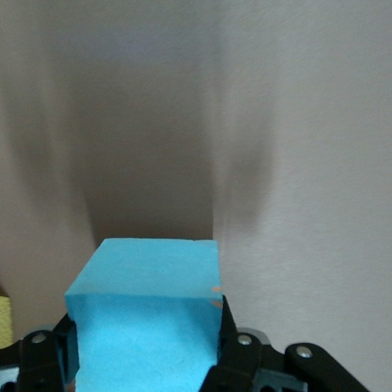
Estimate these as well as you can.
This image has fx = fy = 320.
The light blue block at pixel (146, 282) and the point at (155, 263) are 0.017 m apart.
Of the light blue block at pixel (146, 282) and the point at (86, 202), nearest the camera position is the light blue block at pixel (146, 282).
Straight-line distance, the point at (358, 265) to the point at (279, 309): 0.052 m.
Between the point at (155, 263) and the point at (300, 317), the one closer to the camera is the point at (155, 263).
